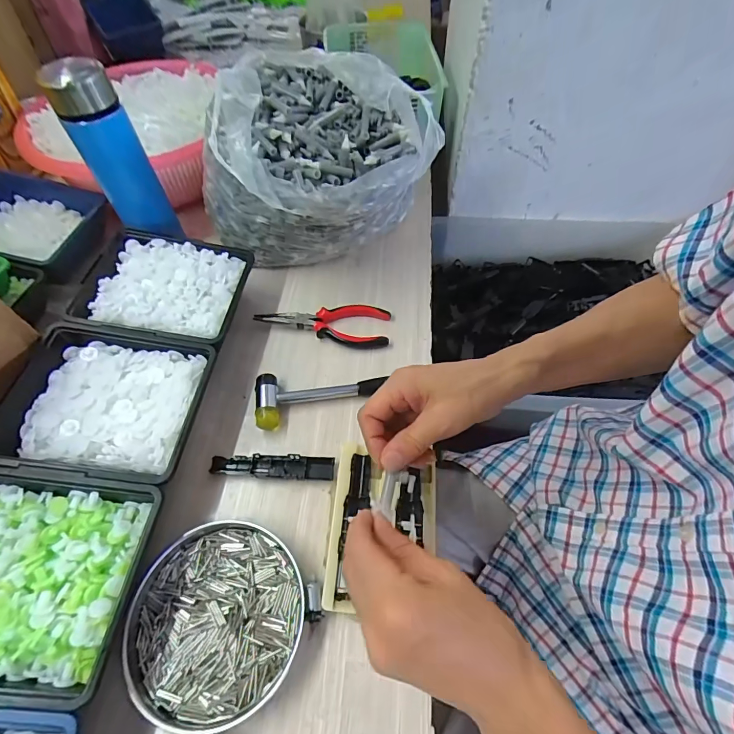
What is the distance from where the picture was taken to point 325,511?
14.65 inches

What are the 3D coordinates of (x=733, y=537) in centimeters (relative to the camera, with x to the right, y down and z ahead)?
(22.5, 10.5, 24.5)

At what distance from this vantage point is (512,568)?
1.435 feet

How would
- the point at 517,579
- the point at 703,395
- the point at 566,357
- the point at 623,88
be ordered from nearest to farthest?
1. the point at 703,395
2. the point at 566,357
3. the point at 517,579
4. the point at 623,88

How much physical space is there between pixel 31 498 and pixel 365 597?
11.68 inches

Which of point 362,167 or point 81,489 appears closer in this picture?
point 81,489

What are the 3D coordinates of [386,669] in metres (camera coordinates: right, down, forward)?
(0.011, 0.168, 0.221)

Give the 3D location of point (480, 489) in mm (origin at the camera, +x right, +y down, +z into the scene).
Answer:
(130, 140, 458)

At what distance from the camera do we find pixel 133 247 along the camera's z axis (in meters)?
0.476

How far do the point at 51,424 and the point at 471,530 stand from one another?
42.1 cm

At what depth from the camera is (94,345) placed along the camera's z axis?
16.00 inches

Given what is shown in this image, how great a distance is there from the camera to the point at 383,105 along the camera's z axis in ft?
1.497

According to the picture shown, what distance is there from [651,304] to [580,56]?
1.276 ft

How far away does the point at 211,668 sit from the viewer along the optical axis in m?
0.300

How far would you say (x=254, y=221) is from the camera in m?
0.468

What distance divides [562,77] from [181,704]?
2.556 feet

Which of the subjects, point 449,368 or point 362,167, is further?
point 362,167

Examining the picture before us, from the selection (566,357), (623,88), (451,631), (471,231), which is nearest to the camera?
(451,631)

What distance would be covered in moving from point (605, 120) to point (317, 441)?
59.2 cm

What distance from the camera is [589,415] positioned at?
1.379ft

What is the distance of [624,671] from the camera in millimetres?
326

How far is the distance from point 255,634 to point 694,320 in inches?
16.70

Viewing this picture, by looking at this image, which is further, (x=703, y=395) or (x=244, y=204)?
(x=244, y=204)
